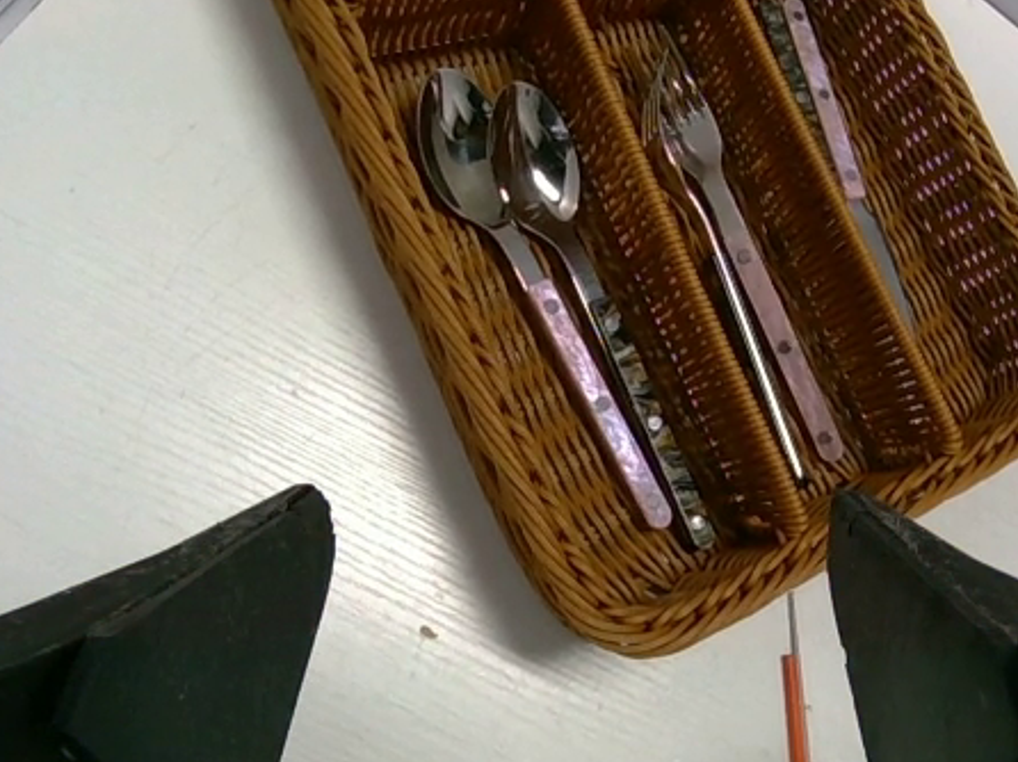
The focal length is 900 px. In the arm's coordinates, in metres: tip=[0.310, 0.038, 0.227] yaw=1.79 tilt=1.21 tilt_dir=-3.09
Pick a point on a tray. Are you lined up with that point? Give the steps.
Tray: at (567, 10)
Going straight down, the gripper lands at: (365, 602)
Gap right in the image ≈ 0.051 m
Gap up in the image ≈ 0.237 m
Image right, in the arm's axes = (cos(yaw), sin(yaw)) = (cos(1.79), sin(1.79)) = (-0.217, 0.976)
Image up, in the arm's axes = (-sin(yaw), cos(yaw)) = (-0.976, -0.217)
Move = gap right × image right + gap up × image up = 0.051 × (-0.217, 0.976) + 0.237 × (-0.976, -0.217) = (-0.242, -0.002) m
New position = tip + move = (0.310, 0.038) + (-0.242, -0.002) = (0.068, 0.036) m
Length of the move = √((-0.242)² + (-0.002)²) = 0.242 m
Lined up (within 0.02 m)? 0.242 ≥ 0.02, so no
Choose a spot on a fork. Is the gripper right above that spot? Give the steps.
Fork: at (695, 135)
Going straight down, the gripper lands at: (365, 602)
Gap right in the image ≈ 0.130 m
Gap up in the image ≈ 0.220 m
Image right, in the arm's axes = (cos(yaw), sin(yaw)) = (cos(1.79), sin(1.79)) = (-0.217, 0.976)
Image up, in the arm's axes = (-sin(yaw), cos(yaw)) = (-0.976, -0.217)
Move = gap right × image right + gap up × image up = 0.130 × (-0.217, 0.976) + 0.220 × (-0.976, -0.217) = (-0.243, 0.079) m
New position = tip + move = (0.310, 0.038) + (-0.243, 0.079) = (0.067, 0.117) m
Length of the move = √((-0.243)² + 0.079²) = 0.256 m
Lined up (within 0.02 m)? 0.256 ≥ 0.02, so no
